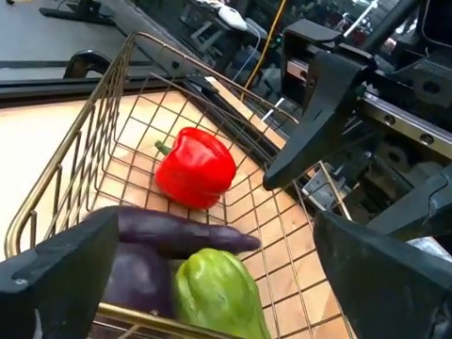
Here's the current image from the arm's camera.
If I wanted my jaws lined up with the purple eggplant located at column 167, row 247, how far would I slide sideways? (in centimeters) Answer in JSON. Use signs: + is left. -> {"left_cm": 3}
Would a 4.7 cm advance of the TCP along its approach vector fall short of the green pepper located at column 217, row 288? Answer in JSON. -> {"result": true}
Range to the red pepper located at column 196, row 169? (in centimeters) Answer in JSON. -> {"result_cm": 30}
